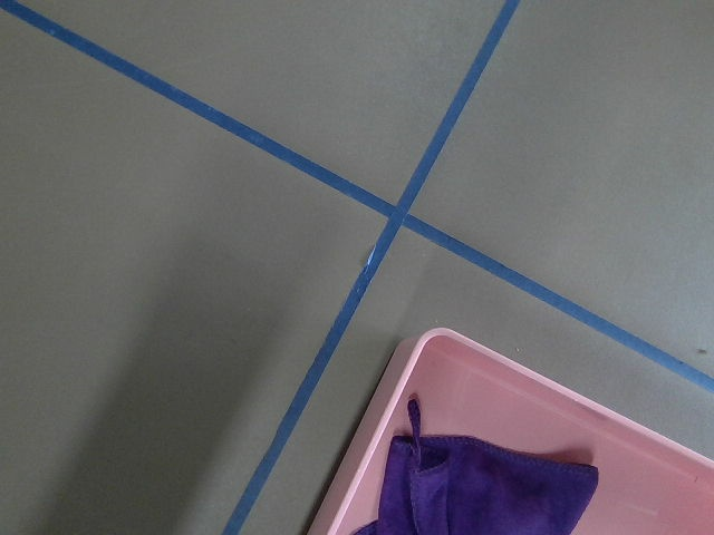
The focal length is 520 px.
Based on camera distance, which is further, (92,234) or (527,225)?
(527,225)

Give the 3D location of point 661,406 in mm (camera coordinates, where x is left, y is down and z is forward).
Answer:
(-232, 108, 395)

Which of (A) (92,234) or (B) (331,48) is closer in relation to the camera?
(A) (92,234)

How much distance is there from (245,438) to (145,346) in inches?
3.82

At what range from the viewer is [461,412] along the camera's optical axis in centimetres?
38.0

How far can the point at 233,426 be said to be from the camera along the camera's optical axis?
0.37 metres

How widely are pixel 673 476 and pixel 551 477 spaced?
0.10 m

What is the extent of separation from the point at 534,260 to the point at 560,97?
13.2cm

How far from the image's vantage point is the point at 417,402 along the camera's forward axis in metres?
0.38

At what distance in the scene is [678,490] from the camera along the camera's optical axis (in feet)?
1.28

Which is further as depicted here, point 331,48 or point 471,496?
point 331,48

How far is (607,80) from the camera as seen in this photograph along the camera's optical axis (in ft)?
1.35

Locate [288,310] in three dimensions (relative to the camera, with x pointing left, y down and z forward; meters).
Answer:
(0.051, 0.033, 0.377)

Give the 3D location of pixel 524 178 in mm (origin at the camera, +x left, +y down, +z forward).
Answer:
(-129, -67, 399)

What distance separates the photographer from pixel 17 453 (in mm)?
353

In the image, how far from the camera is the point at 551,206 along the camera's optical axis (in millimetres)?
400

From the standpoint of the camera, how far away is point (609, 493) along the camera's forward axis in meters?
0.38

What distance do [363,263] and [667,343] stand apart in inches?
9.64

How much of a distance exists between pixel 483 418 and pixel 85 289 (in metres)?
0.30

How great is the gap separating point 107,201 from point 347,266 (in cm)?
17.9

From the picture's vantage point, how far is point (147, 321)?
1.206ft
